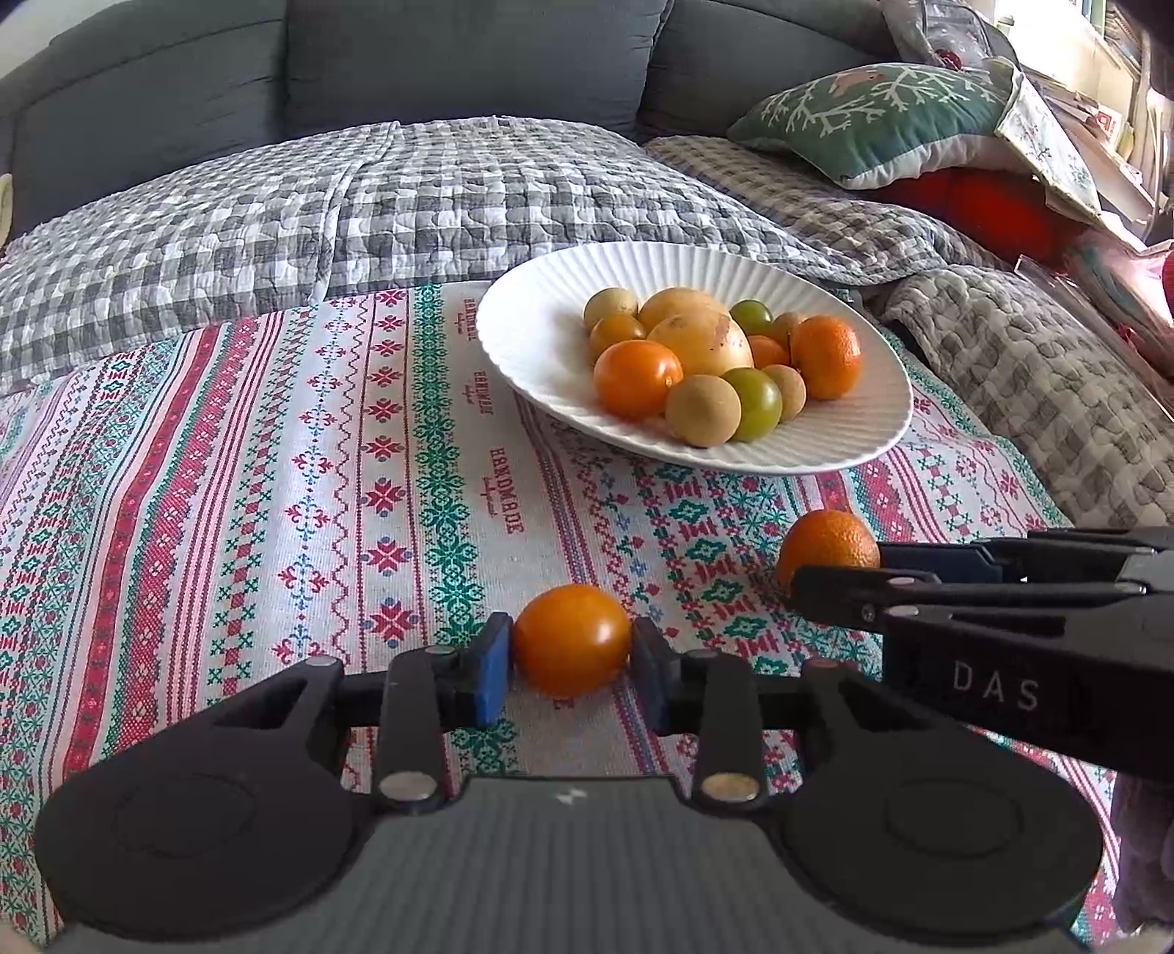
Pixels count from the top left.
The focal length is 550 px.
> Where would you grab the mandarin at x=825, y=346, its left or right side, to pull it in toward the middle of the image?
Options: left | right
left
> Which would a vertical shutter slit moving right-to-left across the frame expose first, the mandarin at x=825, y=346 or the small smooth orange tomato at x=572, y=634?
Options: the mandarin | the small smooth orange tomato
the mandarin
